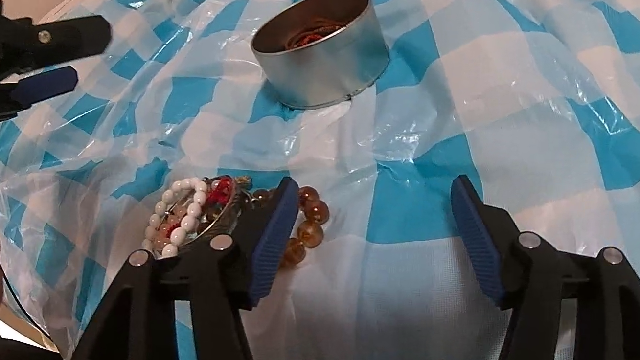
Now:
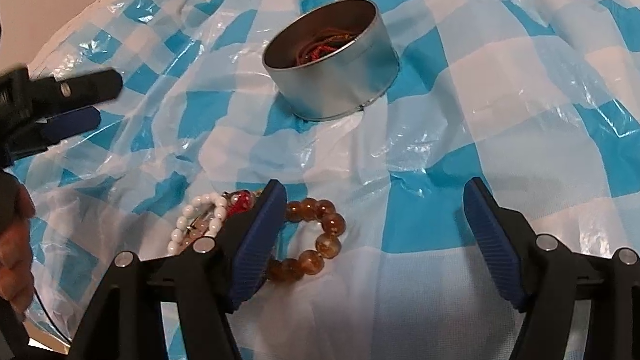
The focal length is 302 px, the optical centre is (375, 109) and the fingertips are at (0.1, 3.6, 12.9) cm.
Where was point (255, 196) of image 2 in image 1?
[240, 183]
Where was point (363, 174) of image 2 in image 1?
[349, 163]
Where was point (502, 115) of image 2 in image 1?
[494, 105]
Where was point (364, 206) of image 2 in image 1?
[349, 194]
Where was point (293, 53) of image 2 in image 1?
[282, 41]
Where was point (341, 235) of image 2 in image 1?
[324, 222]
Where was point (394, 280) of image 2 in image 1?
[379, 271]
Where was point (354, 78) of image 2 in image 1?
[343, 67]
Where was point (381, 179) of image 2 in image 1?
[367, 168]
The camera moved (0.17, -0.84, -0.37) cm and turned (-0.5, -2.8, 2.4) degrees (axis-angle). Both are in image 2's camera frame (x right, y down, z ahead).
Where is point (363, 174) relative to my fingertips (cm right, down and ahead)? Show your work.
Same point in image 1: (349, 163)
Lens distortion: too large to triangulate
Depth ≈ 16.7 cm
Right of the camera = (x - centre x) · depth / focal length = (363 - 375) · 16.7 / 302 = -0.7 cm
Down from the camera = (y - centre y) · depth / focal length = (174 - 109) · 16.7 / 302 = 3.6 cm
Offset = (right, down, depth) - fingertips = (-0.7, 3.6, 16.7) - (0.1, 3.6, 12.9) = (-0.8, 0.0, 3.8) cm
Between the fingers? no
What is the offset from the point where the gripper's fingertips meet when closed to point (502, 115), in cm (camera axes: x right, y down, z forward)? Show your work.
Same point in image 1: (494, 105)
Lens distortion: small
With the camera's turn undone = (494, 105) rotated by (0.5, 2.8, -2.4) degrees = (511, 97)
Disparity in y = 97 - 115 = -18 px
Pixels from centre = 97 - 109 = -12 px
Depth = (focal length · move down - pixels from centre · move ahead) / disparity = (302 · (-0.84) - (-12) · (-0.37)) / (-18) = (-253.68 - 4.44) / (-18) = -258.12 / (-18) = 14.3 cm
Right of the camera ≈ 6.4 cm
Down from the camera ≈ 0.3 cm
Offset = (right, down, depth) - fingertips = (6.4, 0.3, 14.3) - (0.1, 3.6, 12.9) = (6.3, -3.3, 1.4) cm
Between the fingers? no
